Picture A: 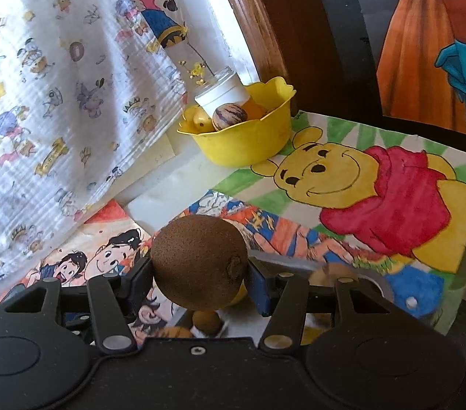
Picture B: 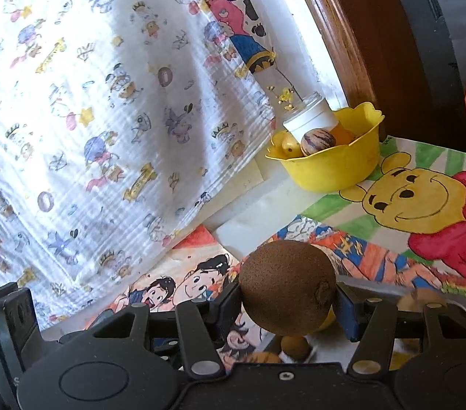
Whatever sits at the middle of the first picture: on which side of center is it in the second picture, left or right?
right
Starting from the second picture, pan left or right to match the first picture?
right
